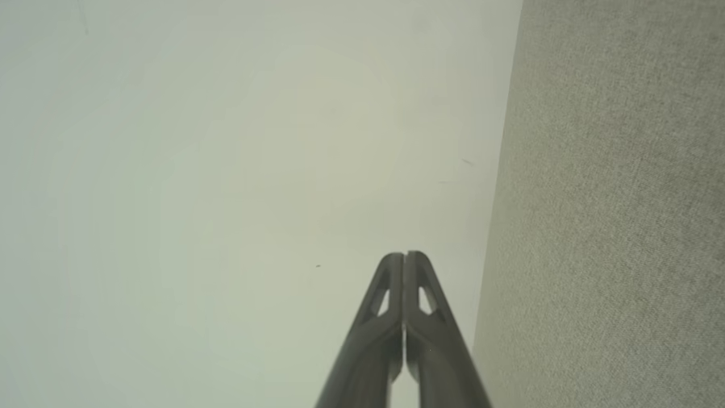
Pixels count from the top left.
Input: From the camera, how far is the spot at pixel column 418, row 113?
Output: About 564 millimetres from the camera.
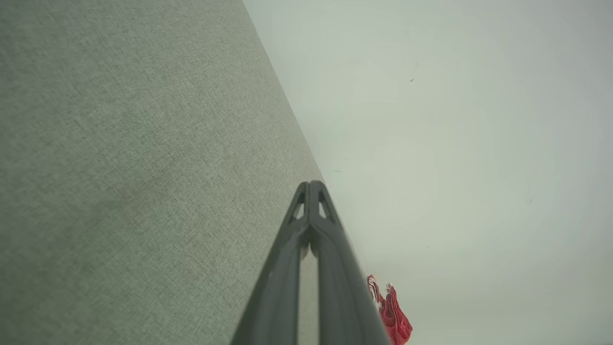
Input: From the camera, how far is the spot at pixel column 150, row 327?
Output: About 137 millimetres from the camera.
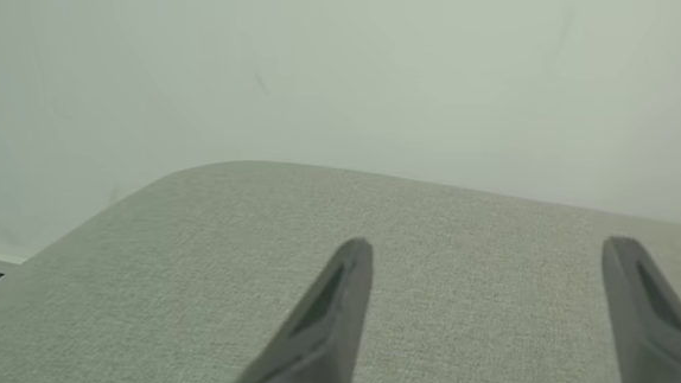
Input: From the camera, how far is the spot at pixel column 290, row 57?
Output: About 676 millimetres from the camera.
